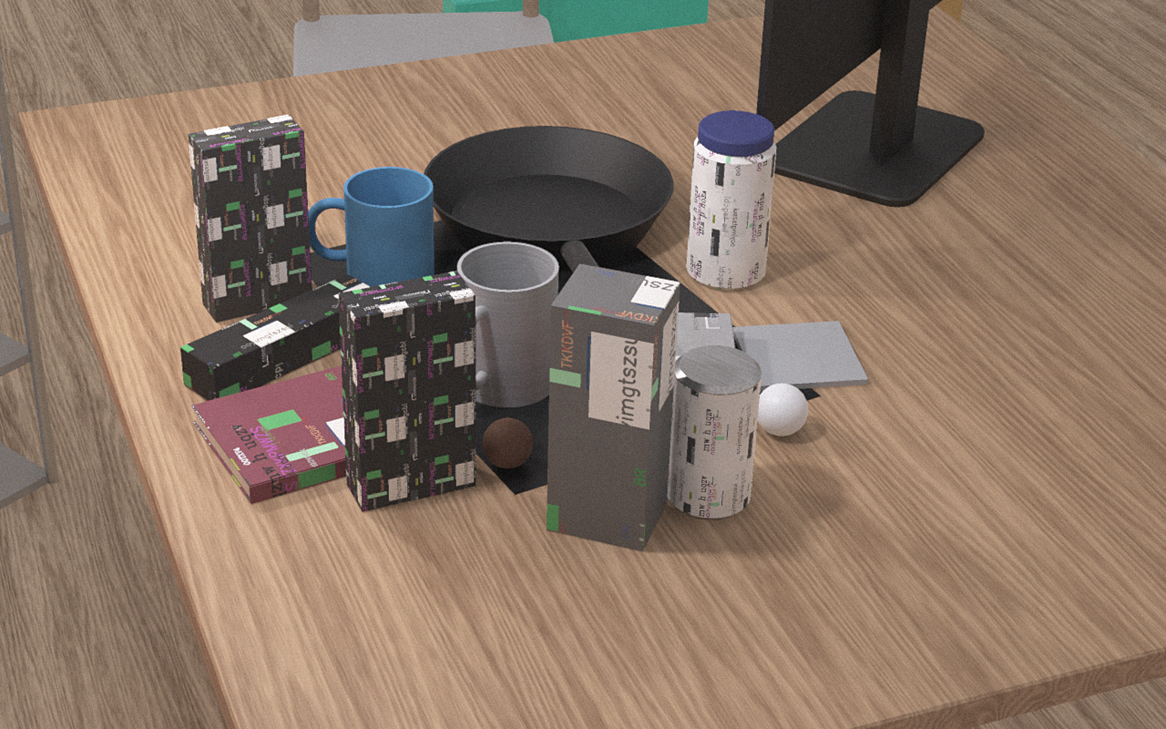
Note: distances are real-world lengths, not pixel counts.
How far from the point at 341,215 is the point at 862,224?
0.506m

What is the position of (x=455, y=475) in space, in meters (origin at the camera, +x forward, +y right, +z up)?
(1.573, -0.099, -0.086)

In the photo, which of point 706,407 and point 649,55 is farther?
point 649,55

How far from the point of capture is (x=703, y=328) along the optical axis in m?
1.741

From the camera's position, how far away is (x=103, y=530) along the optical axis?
9.890ft

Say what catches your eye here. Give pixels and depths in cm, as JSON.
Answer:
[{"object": "monitor", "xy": [848, 125], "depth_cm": 213.8}, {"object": "mug", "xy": [511, 321], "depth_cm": 163.8}]

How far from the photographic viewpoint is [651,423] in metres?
1.466

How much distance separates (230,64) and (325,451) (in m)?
3.002

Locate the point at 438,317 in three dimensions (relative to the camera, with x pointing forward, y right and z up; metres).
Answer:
(1.491, -0.106, 0.034)

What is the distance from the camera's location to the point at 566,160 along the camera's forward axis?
80.04 inches

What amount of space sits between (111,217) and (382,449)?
0.550 meters

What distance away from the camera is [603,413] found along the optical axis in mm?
1468

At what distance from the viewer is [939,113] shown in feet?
7.116

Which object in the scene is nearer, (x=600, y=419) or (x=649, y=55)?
(x=600, y=419)

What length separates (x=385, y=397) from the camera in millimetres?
1509

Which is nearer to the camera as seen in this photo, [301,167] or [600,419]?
[600,419]

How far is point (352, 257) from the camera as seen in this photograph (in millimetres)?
1826

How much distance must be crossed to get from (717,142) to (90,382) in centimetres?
184.4
